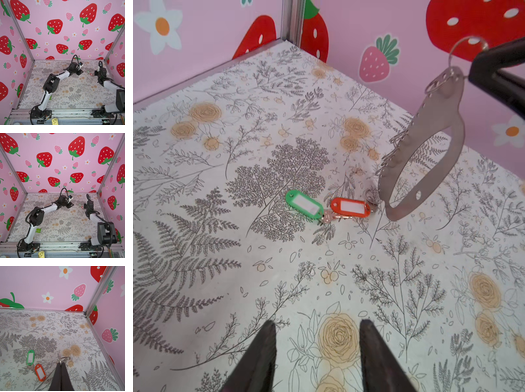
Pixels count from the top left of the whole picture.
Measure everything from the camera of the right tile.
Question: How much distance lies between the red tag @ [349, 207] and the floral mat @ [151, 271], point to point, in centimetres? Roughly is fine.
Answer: 20

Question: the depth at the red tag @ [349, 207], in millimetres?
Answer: 260

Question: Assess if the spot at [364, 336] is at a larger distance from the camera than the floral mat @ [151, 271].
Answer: no

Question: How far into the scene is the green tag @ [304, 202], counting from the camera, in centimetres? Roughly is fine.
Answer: 25

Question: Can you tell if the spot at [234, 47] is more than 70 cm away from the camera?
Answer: no

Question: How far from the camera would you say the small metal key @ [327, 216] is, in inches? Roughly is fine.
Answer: 10

